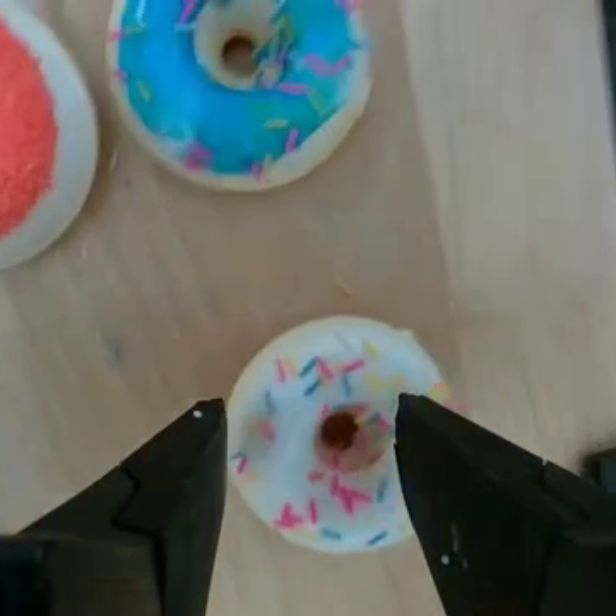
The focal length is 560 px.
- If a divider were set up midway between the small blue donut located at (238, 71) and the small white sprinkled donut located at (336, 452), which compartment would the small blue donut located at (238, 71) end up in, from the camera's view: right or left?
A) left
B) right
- A
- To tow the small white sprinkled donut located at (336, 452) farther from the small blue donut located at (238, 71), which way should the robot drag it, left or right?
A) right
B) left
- A
